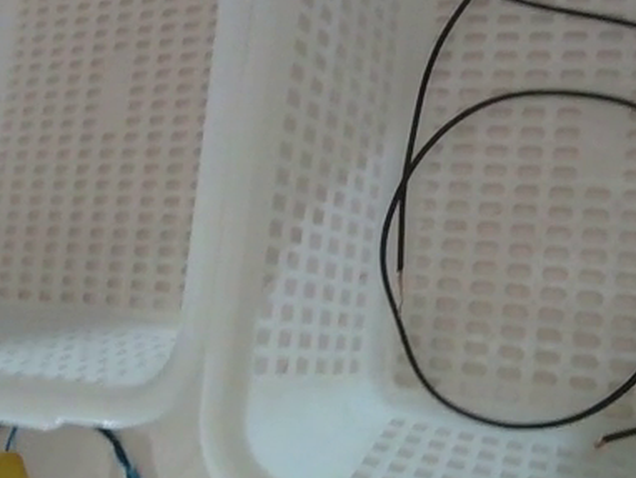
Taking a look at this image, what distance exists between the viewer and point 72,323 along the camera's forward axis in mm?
370

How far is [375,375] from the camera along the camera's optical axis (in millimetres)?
311

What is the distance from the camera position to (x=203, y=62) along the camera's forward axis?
0.376 m

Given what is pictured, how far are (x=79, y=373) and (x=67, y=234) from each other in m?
0.135

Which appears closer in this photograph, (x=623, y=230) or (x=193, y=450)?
(x=623, y=230)

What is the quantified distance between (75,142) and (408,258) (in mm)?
217

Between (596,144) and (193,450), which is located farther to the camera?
(193,450)

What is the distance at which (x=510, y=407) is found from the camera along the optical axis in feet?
0.953

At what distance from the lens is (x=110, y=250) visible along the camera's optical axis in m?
0.377

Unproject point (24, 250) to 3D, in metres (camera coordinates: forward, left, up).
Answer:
(0.398, 0.177, -0.007)

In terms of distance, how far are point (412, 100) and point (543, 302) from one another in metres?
0.118

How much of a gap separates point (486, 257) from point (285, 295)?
0.104 m

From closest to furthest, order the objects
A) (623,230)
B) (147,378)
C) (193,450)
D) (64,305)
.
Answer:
(147,378)
(623,230)
(193,450)
(64,305)

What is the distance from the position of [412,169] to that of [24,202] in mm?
241

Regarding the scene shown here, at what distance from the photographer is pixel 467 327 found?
303 mm

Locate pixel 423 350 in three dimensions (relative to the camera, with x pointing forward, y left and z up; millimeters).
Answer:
(308, -50, -53)

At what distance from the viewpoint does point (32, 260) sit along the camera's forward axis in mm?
395

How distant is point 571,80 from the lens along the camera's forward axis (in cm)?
30.5

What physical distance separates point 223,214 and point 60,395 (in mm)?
97

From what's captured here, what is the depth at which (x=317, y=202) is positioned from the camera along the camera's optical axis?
10.91 inches

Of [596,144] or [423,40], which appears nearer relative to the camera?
[596,144]

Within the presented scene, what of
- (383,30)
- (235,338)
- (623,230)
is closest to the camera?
(235,338)

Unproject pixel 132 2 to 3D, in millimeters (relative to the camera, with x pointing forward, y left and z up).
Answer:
(400, 112, 142)
